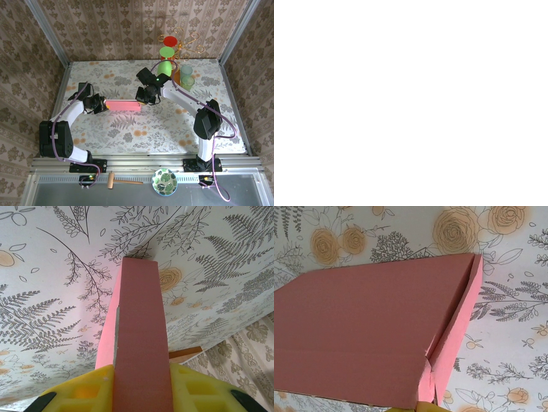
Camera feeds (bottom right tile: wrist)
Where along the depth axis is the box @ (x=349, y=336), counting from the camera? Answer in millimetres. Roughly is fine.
135
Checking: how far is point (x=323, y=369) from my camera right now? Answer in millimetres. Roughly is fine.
114
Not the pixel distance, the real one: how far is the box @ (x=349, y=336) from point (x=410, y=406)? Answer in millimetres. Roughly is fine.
65
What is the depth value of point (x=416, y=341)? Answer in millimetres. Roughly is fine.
118
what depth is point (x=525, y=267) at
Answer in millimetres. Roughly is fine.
193
